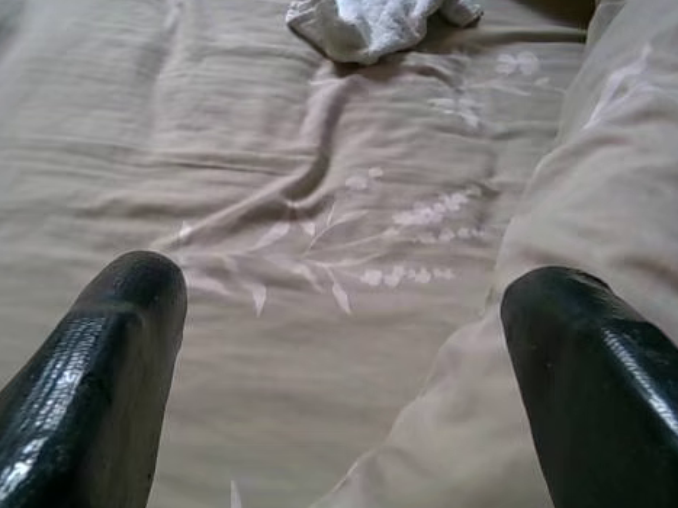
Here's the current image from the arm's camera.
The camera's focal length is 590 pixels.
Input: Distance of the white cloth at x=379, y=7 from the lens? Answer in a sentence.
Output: I'd say 57.0cm.
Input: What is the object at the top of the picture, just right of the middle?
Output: It looks like a crumpled, whitish cloth.
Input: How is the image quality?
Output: Somewhat soft and grainy, with muted lighting.
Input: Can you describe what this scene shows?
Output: Two shiny black gripper fingers reach in from the bottom corners over wrinkled beige fabric that looks like bedding. The fabric has a pale floral and leaf pattern, and more of it is bunched or raised along the right side. A crumpled whitish cloth lies near the top.
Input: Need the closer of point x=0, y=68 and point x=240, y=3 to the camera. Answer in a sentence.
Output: Point x=0, y=68 is closer to the camera.
